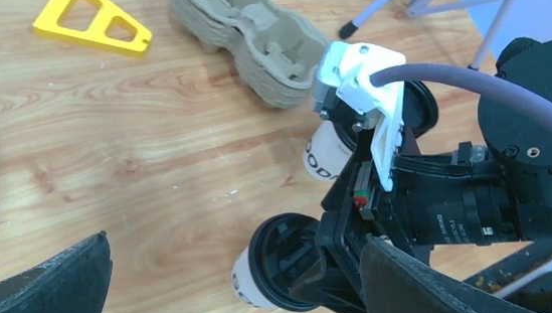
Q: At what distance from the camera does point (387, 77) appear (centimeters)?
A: Depth: 22.1 cm.
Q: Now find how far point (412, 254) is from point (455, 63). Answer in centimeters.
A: They're about 60.5 cm apart.
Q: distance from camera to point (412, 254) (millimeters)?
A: Depth: 265 mm.
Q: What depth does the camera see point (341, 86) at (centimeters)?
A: The depth is 22.9 cm.
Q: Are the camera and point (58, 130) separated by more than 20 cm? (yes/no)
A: yes
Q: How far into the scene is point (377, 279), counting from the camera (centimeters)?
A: The camera is 13.2 cm from point (377, 279).
